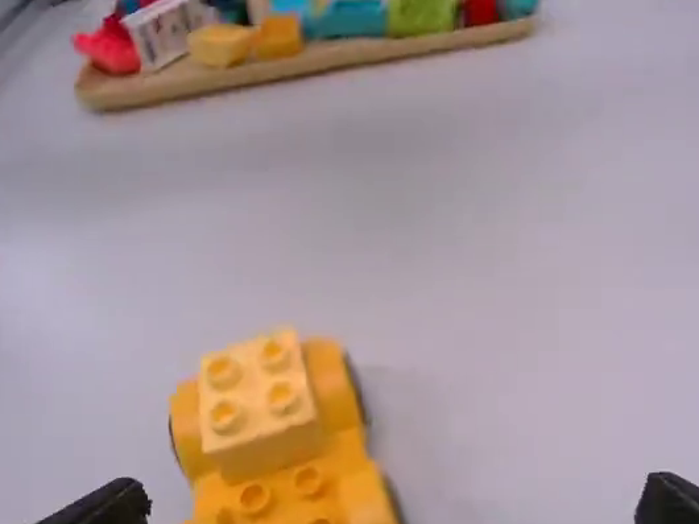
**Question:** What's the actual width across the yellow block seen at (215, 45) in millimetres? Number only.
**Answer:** 52

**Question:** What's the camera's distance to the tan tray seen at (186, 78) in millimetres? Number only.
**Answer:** 408

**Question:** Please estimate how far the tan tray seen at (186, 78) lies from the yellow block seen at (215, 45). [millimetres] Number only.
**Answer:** 35

